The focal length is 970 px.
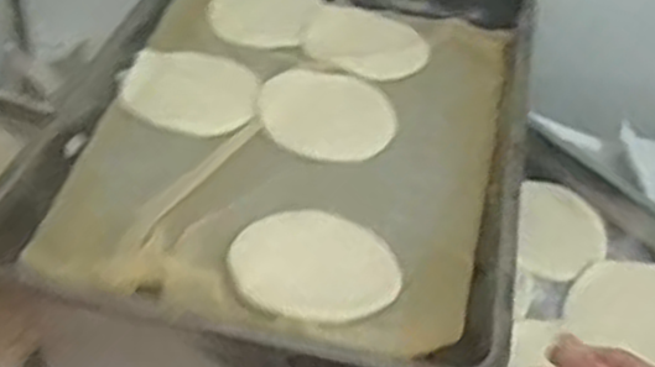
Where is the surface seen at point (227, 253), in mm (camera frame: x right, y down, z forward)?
(-74, 52, 711)

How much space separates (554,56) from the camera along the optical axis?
3.787ft

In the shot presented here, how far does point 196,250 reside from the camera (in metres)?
0.69

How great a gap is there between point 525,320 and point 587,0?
49.0 cm

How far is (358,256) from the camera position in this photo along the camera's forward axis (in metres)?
0.74

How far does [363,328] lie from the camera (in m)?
0.68

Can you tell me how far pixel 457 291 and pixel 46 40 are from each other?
0.74 m

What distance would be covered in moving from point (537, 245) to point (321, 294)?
27.1 centimetres

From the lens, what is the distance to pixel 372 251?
743 millimetres

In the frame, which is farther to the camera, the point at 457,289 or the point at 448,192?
the point at 448,192

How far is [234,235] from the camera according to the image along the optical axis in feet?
2.39

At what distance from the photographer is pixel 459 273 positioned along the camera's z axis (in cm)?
73.0

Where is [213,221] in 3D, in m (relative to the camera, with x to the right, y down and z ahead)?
(-0.085, 0.029, 0.722)

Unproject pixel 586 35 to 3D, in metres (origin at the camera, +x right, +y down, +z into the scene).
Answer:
(0.300, -0.173, 1.138)

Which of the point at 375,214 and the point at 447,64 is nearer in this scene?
the point at 375,214

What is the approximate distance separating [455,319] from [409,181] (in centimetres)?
17.0

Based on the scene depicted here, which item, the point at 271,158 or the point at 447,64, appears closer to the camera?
the point at 271,158

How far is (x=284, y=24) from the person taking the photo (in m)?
0.98

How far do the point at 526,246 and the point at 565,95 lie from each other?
33.8 centimetres

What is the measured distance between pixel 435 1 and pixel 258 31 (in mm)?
209

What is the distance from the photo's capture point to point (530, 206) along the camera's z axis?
2.940 feet

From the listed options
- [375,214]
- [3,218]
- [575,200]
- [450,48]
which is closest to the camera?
[3,218]

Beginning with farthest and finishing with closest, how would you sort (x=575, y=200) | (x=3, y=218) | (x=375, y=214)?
(x=575, y=200) → (x=375, y=214) → (x=3, y=218)
